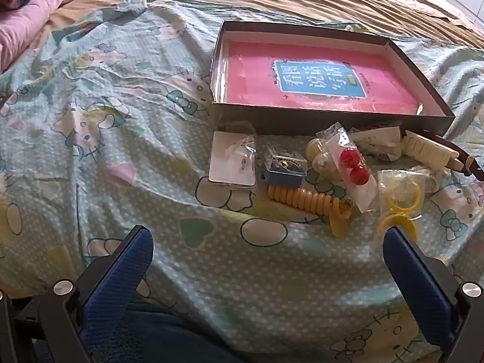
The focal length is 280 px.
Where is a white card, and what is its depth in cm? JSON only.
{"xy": [233, 161], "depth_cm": 25.1}
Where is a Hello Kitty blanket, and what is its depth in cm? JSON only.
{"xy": [107, 136], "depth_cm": 26.8}
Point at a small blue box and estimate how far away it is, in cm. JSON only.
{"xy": [285, 172], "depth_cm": 22.7}
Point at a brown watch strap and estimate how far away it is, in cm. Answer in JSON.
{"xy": [457, 156], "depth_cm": 24.4}
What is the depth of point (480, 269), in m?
0.205
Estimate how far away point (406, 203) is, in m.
0.234
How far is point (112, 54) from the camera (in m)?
0.395
